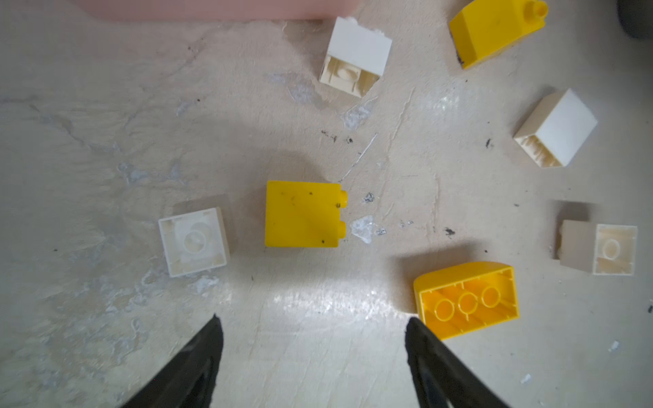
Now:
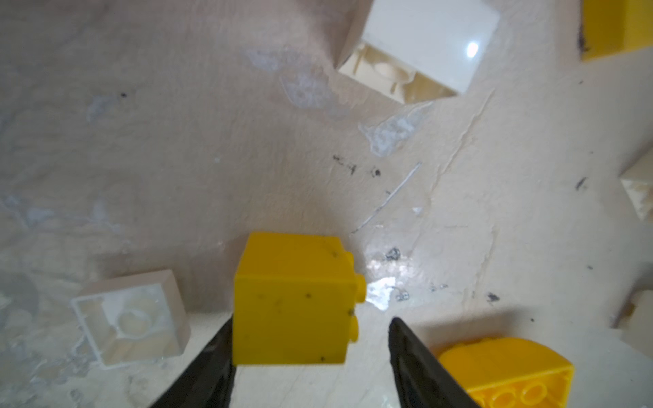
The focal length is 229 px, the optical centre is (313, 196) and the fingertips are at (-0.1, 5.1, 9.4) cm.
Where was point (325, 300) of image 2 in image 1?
[321, 197]
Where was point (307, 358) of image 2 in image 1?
[312, 241]
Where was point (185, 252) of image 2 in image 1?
[227, 199]
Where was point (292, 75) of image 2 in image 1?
[294, 85]
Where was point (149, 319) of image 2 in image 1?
[205, 238]
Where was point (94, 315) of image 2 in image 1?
[170, 234]
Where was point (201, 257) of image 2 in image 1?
[238, 202]
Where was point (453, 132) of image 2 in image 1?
[394, 113]
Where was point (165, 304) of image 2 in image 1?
[217, 225]
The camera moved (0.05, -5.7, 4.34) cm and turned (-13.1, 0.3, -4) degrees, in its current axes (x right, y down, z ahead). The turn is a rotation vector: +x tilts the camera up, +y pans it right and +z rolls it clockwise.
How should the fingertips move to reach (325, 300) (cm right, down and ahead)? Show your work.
In image 1: (321, 197)
Lens distortion: small
With the camera's turn undone = (321, 197) rotated by (13.1, -0.3, 4) degrees = (322, 144)
Shift in y = 144 - 300 = -156 px
Pixels from centre = 144 - 196 = -52 px
Depth = (focal length · move down - pixels from centre · move ahead) / shift = (229 · (-5.7) - (-52) · 4.34) / (-156) = (-1305.3 - (-225.68)) / (-156) = -1079.62 / (-156) = 6.9 cm
Right of the camera = (x - centre x) · depth / focal length = (325 - 313) · 6.9 / 229 = 0.4 cm
Down from the camera = (y - centre y) · depth / focal length = (300 - 196) · 6.9 / 229 = 3.1 cm
Offset = (right, down, depth) - fingertips = (0.4, 3.1, 6.9) - (-0.1, 5.1, 9.4) = (0.5, -2.0, -2.5) cm
Is that point where the fingertips would close? no
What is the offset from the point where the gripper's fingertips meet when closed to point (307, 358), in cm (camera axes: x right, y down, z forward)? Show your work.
In image 1: (312, 241)
Lens distortion: small
With the camera's turn undone = (312, 241) rotated by (13.1, -0.3, 4) degrees = (310, 188)
Shift in y = 188 - 358 = -170 px
Pixels from centre = 188 - 196 = -8 px
Depth = (focal length · move down - pixels from centre · move ahead) / shift = (229 · (-5.7) - (-8) · 4.34) / (-170) = (-1305.3 - (-34.72)) / (-170) = -1270.58 / (-170) = 7.5 cm
Right of the camera ≈ -0.2 cm
Down from the camera ≈ 5.0 cm
Offset = (right, down, depth) - fingertips = (-0.2, 5.0, 7.5) - (-0.1, 5.1, 9.4) = (-0.1, -0.1, -1.9) cm
Is that point where the fingertips would close? yes
